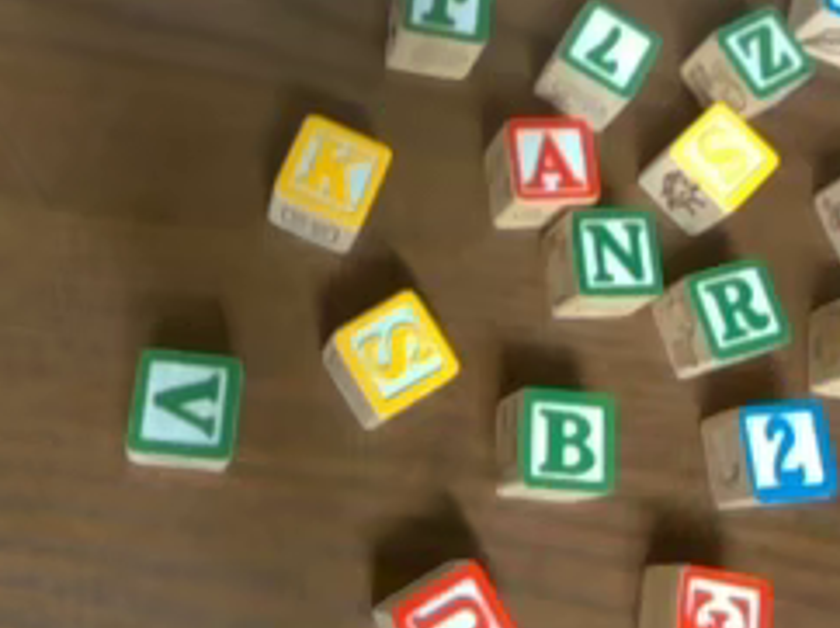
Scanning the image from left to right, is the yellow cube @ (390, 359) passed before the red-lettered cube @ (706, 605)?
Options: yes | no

yes

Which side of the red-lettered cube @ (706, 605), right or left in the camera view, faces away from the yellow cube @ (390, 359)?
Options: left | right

right

